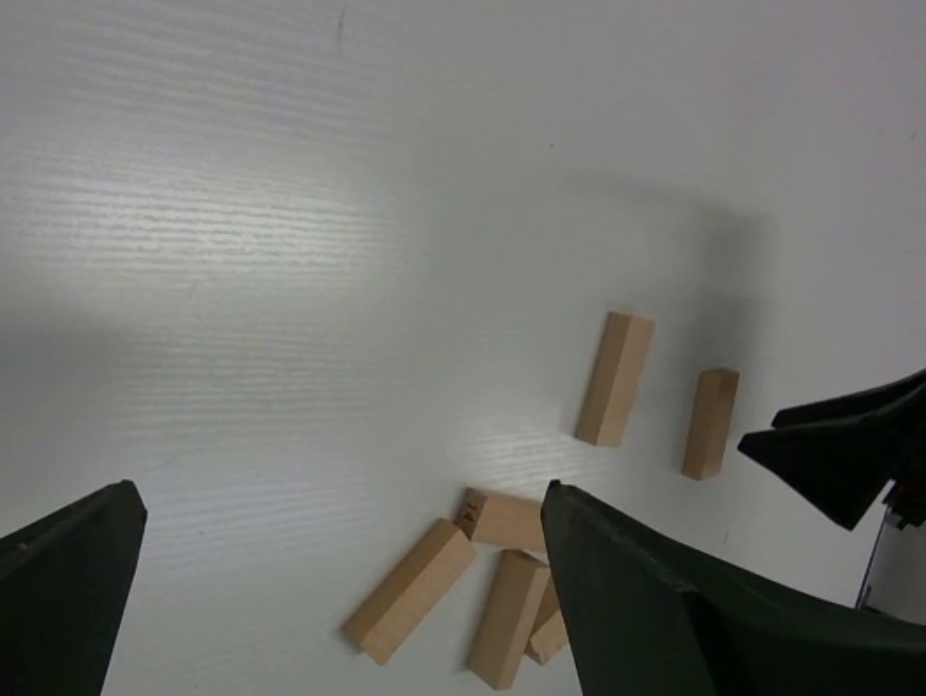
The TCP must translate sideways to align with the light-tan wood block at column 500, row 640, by 3.2 inches to the right.
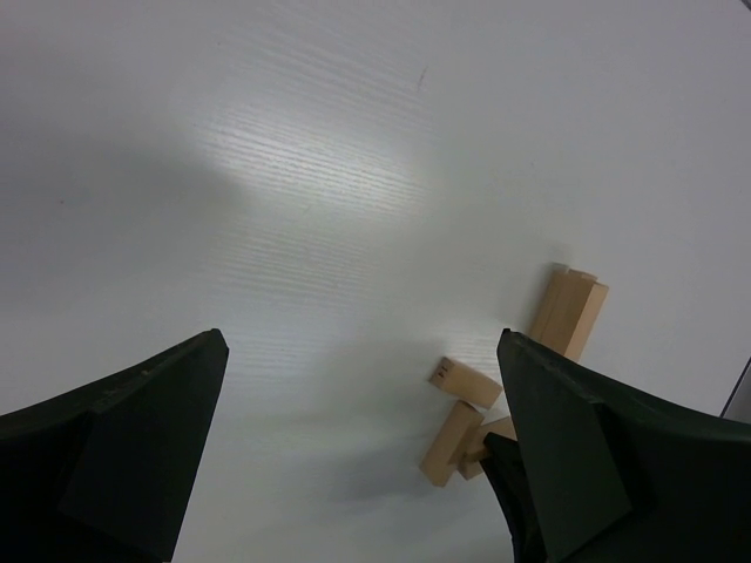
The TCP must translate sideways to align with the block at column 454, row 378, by 2.8 inches to the right.
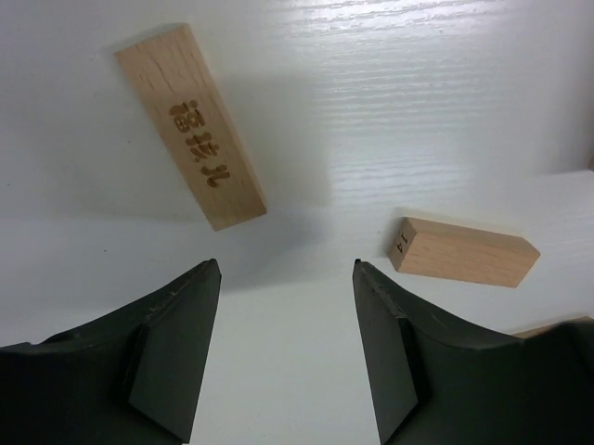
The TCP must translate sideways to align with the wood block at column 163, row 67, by 1.6 inches to the left.
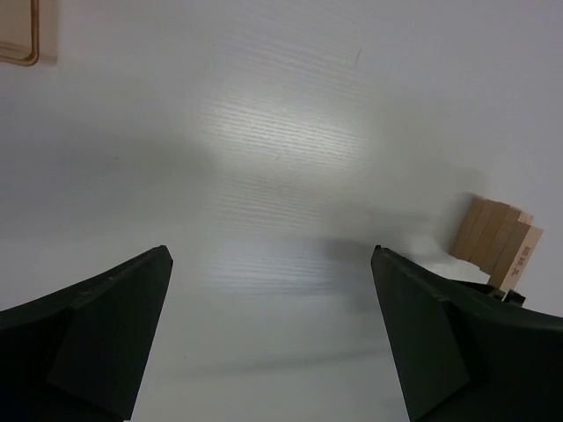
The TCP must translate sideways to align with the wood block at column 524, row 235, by 9.9 inches to the right.
